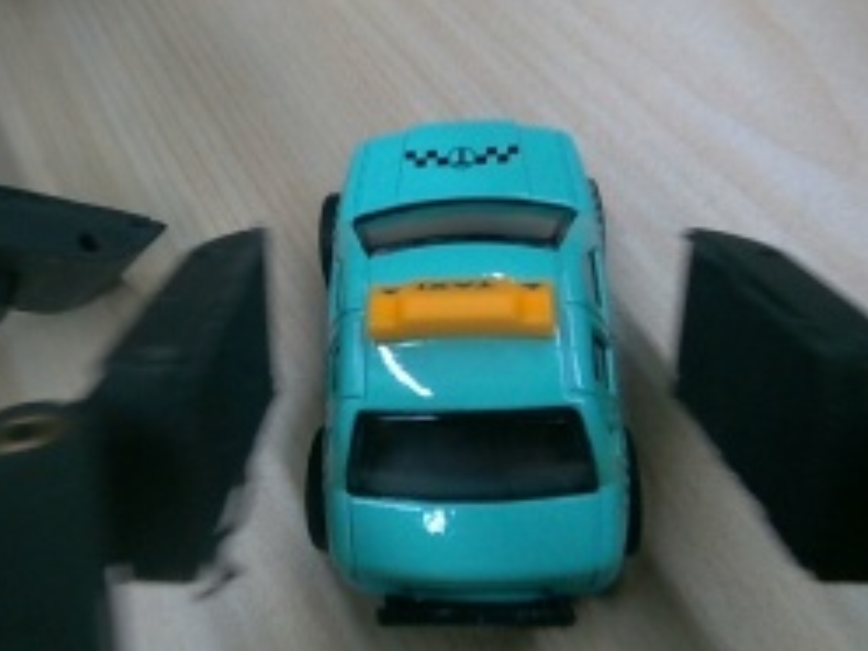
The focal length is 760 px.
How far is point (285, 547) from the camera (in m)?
0.107
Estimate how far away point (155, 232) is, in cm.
11.1
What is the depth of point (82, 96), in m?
0.147
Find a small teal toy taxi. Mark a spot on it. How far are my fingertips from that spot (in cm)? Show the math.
Where the fingertips would meet: pixel (472, 278), depth ≈ 11.2 cm
Small teal toy taxi: pixel (470, 477), depth ≈ 8.2 cm
Forward = object depth - fingertip depth = 8.2 - 11.2 = -3.0 cm
Right of the fingertips ≈ -0.2 cm
Down from the fingertips ≈ 2.0 cm
Distance = sqrt(forward^2 + right^2 + down^2) = sqrt((-3.0)^2 + (-0.2)^2 + 2.0^2) = 3.6 cm
